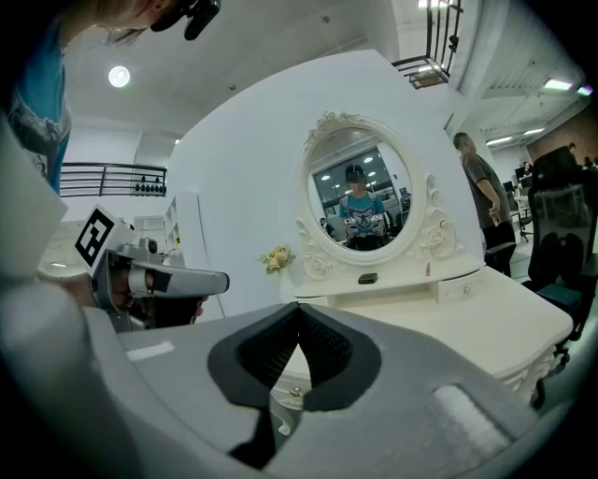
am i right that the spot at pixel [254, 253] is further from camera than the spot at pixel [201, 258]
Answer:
No.
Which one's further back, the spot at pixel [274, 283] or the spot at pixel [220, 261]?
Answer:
spot at pixel [220, 261]
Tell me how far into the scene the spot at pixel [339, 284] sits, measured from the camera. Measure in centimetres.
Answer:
55.9
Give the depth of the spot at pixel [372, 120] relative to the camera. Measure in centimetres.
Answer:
44.8
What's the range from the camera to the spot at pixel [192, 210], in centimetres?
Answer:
132.2
